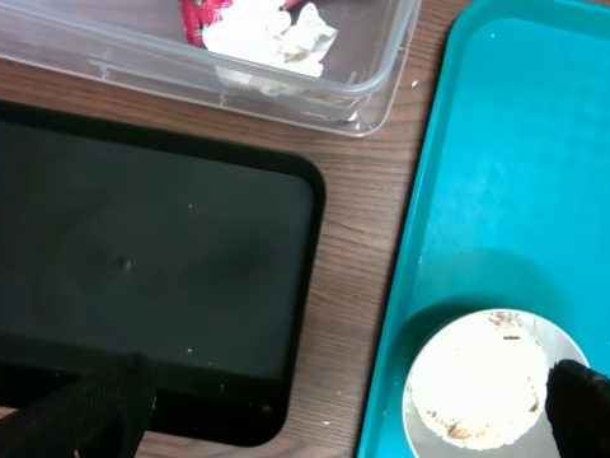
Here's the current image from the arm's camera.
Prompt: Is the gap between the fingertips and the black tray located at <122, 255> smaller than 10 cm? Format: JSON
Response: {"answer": false}

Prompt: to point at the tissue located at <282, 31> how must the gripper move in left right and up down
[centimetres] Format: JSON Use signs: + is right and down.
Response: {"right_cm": -4.4, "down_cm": -7.1}

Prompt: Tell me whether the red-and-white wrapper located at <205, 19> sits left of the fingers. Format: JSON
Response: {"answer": true}

